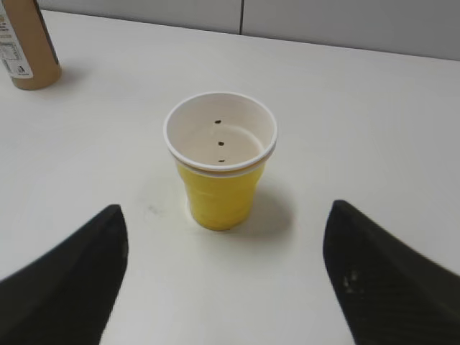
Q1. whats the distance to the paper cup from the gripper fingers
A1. 143 mm

